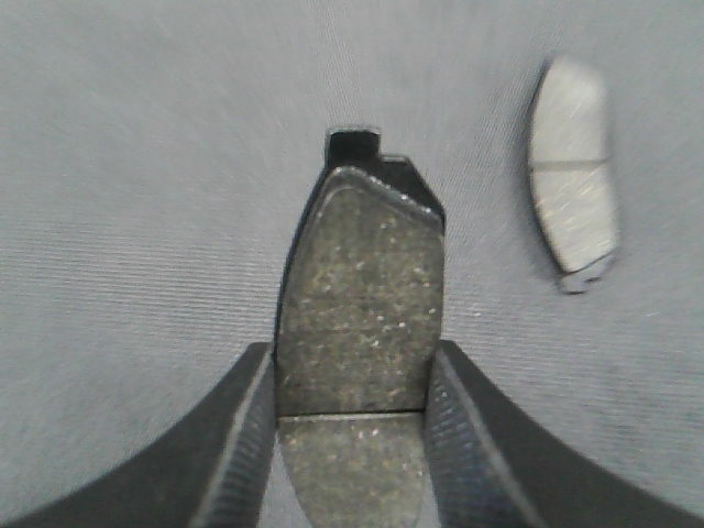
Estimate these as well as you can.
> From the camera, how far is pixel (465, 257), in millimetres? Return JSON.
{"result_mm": 251}
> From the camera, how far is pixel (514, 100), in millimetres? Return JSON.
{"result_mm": 262}
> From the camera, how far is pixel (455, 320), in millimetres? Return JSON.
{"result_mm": 247}
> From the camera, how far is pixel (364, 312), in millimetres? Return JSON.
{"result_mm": 117}
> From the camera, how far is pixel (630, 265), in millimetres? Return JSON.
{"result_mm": 240}
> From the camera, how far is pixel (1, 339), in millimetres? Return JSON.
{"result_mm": 273}
